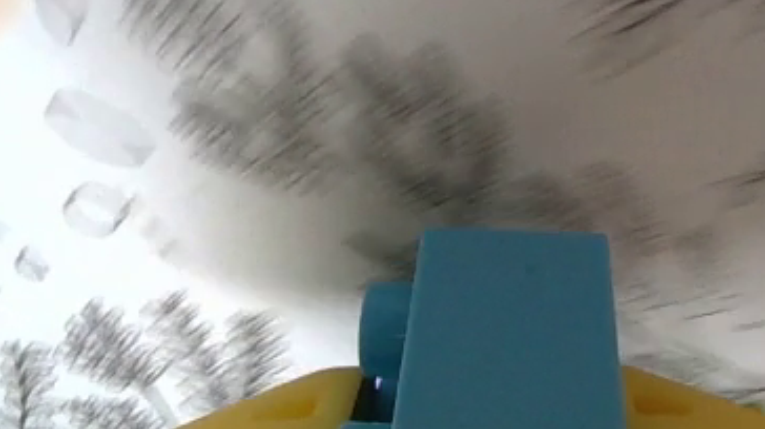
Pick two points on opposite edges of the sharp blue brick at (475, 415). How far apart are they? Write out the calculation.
Physical span ≈ 1.9 cm
Opposite edges: (394, 415), (623, 415)
Apparent span = 623 - 394 = 229 px
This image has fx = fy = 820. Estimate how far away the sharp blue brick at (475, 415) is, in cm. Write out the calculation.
Depth = focal length × physical span / apparent span = 820 × 1.9 / 229 = 6.8 cm
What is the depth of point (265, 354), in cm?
10.9
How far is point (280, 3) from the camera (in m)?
0.084
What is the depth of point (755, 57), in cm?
9.3
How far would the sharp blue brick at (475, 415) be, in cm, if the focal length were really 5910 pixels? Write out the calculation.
Depth = focal length × physical span / apparent span = 5910 × 1.9 / 229 = 49.0 cm
